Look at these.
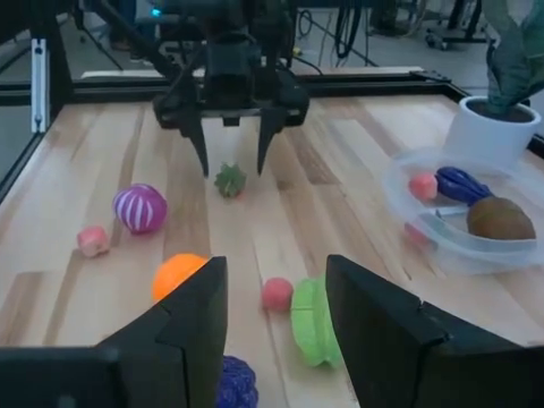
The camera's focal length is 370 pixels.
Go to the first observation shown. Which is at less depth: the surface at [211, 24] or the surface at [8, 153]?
surface at [211, 24]
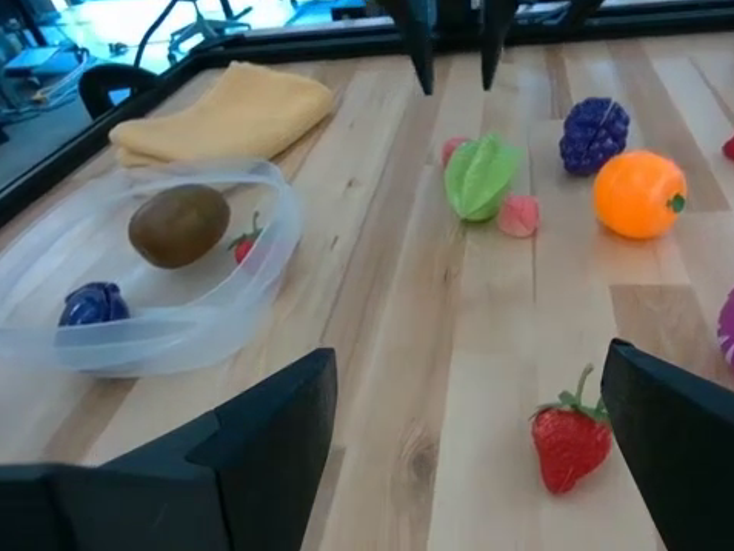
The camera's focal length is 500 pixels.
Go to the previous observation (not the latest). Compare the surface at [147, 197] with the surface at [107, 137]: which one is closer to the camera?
surface at [147, 197]
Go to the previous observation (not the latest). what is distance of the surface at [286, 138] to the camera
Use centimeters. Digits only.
56.0
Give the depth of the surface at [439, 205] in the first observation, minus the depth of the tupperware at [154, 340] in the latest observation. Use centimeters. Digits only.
18.5
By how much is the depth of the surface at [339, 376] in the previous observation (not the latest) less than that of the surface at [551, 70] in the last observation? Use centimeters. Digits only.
27.3
